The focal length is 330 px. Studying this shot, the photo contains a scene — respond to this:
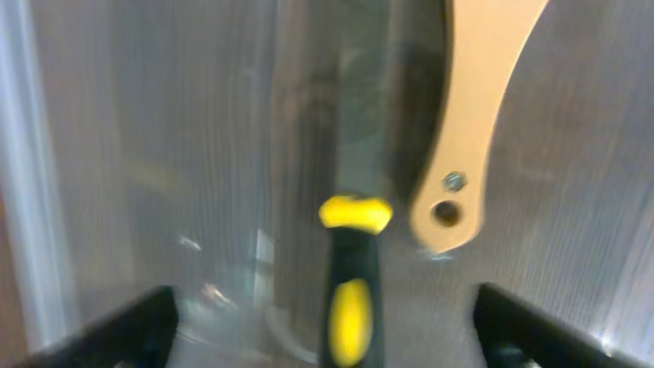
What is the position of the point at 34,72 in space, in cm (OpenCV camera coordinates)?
(-15.4, -5.9, 17.2)

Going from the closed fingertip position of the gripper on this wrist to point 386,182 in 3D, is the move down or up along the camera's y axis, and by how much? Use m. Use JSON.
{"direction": "up", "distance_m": 0.035}

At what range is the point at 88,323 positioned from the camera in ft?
0.710

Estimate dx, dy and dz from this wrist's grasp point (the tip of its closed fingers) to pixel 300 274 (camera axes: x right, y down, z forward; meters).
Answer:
(-0.013, 0.013, 0.077)

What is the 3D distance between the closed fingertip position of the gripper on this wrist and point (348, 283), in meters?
0.032

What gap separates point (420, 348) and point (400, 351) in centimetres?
1.1

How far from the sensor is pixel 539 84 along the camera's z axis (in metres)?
0.128

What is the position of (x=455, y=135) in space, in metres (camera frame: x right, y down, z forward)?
(0.047, -0.018, 0.122)

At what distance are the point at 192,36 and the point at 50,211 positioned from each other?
0.463ft

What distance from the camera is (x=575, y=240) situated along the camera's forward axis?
5.57 inches

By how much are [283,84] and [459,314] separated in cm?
13.8

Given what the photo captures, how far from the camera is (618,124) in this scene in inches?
4.99

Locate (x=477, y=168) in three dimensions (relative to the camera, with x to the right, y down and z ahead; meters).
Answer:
(0.056, -0.006, 0.125)

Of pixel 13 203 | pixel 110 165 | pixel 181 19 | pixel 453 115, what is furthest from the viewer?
pixel 13 203

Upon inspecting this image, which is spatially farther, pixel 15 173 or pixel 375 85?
pixel 15 173

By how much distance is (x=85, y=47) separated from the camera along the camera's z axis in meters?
0.162

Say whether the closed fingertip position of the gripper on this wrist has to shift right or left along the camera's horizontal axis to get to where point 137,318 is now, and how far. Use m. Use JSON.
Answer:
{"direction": "left", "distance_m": 0.043}

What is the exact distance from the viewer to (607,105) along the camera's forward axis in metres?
0.126

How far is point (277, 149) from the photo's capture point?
156 mm

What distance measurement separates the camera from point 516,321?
0.073 metres

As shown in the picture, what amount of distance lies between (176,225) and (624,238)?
0.694ft

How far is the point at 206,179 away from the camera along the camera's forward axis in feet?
0.553

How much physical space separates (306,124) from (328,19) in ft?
0.145

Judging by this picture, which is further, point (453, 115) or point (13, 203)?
point (13, 203)

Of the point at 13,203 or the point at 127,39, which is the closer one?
the point at 127,39

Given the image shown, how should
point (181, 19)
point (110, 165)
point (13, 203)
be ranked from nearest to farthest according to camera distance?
point (181, 19), point (110, 165), point (13, 203)

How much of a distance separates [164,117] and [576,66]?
180 millimetres
